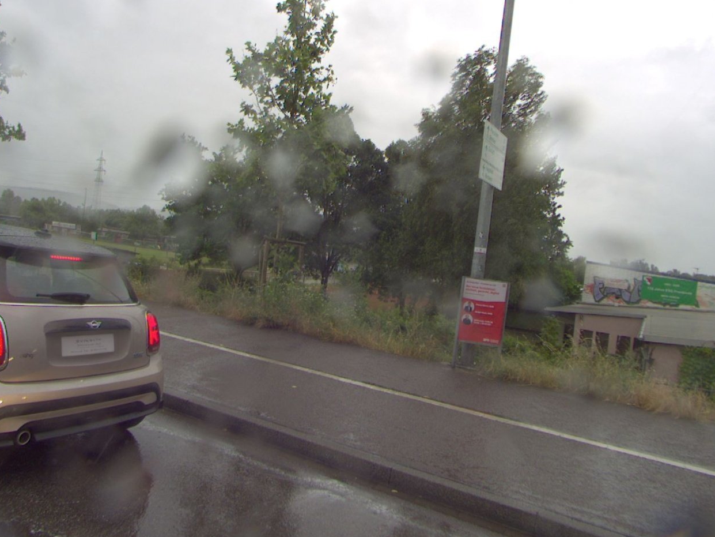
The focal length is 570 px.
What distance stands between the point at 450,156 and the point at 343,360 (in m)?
27.4

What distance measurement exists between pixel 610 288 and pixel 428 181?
2788cm

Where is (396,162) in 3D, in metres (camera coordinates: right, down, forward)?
(2.74, -7.35, 41.18)

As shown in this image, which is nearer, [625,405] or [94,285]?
[94,285]

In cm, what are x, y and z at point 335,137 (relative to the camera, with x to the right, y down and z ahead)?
(-42, -235, 1055)

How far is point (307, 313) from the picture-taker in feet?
30.7

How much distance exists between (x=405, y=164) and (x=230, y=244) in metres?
17.2

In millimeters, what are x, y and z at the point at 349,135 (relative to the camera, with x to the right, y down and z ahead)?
(-162, -2377, 10580)

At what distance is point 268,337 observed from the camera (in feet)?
28.8

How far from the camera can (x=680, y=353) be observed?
57.0ft

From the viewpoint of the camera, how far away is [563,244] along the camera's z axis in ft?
177

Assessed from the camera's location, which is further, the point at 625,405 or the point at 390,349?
the point at 390,349

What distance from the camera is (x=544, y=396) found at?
720 cm

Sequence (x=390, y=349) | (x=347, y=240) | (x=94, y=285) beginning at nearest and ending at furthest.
(x=94, y=285), (x=390, y=349), (x=347, y=240)

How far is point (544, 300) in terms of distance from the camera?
5539cm

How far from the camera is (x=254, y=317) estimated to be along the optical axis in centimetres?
954

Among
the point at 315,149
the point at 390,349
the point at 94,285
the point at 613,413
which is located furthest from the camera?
the point at 315,149

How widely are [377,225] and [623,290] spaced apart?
26.0 m

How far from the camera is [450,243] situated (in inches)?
1330

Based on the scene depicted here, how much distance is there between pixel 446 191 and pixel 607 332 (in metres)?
12.8

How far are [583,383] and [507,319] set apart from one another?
1221mm

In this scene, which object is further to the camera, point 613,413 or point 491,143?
point 491,143

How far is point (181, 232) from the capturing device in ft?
140
